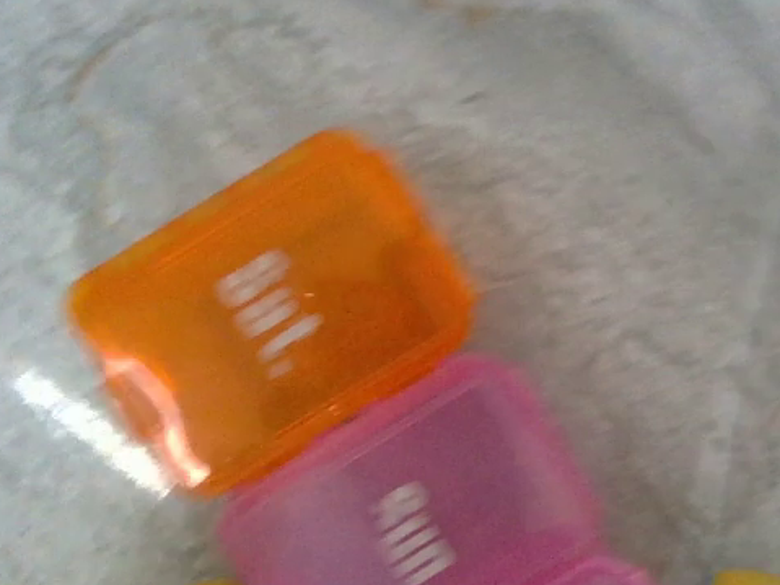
- the lid at column 302, row 295 span across: 1.7 inches
